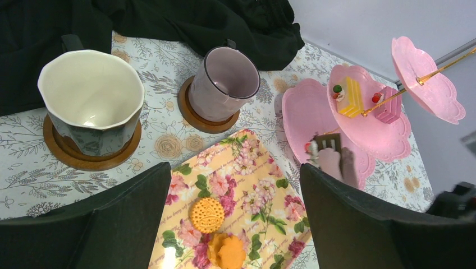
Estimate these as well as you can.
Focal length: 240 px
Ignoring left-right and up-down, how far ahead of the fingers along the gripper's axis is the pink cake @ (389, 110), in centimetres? Roughly 23.6cm ahead of the tips.
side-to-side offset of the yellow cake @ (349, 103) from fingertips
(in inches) Probably 7.2in right.
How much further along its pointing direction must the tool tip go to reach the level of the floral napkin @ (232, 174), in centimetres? About 11.9cm along the axis.
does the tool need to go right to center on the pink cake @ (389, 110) Yes
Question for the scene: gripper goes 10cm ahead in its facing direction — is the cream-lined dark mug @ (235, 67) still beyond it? Yes
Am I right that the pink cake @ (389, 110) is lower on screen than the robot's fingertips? No.
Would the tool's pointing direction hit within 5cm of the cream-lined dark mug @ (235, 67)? No
